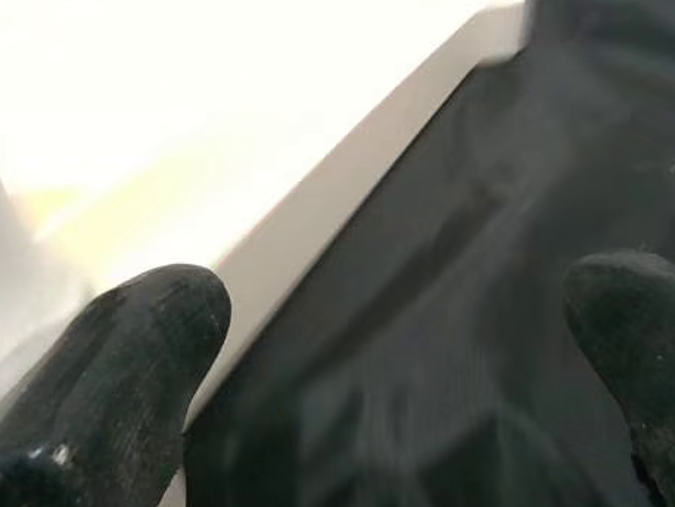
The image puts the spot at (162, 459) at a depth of 0.078 meters.
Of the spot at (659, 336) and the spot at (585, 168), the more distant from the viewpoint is the spot at (585, 168).
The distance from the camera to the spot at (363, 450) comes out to 0.138 meters.
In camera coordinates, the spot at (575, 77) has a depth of 0.314 meters.
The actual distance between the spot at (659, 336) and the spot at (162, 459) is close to 0.067 meters.
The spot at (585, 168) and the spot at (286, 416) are 0.154 meters apart.
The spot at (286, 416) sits 0.146 meters from the camera.
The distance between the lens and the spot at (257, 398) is 0.151 meters.
